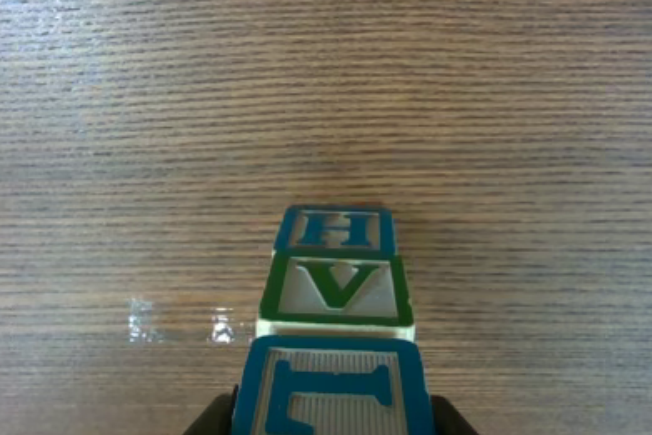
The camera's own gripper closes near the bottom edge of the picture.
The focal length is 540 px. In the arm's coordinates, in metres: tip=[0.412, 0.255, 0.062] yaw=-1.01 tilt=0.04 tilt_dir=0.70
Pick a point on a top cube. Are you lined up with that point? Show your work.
Top cube: pixel (332, 410)
Going straight down, the gripper lands at: (335, 248)
Offset right in the picture ≈ 0.000 m
Offset up in the picture ≈ 0.012 m (measured in the arm's xy plane; from this camera angle, the point appears below the landing spot)
Picture right, in the arm's axes = (cos(yaw), sin(yaw)) = (cos(-1.01), sin(-1.01)) = (0.532, -0.847)
Picture up, in the arm's axes = (-sin(yaw), cos(yaw)) = (0.847, 0.532)
Move = offset right × picture right + offset up × picture up = 0.000 × (0.532, -0.847) + 0.012 × (0.847, 0.532) = (0.010, 0.006) m
Goal = tip + move = (0.412, 0.255) + (0.010, 0.006) = (0.422, 0.261) m
Distance to move = √(0.010² + 0.006²) = 0.012 m
Lined up (within 0.02 m)? 0.012 < 0.02, so yes
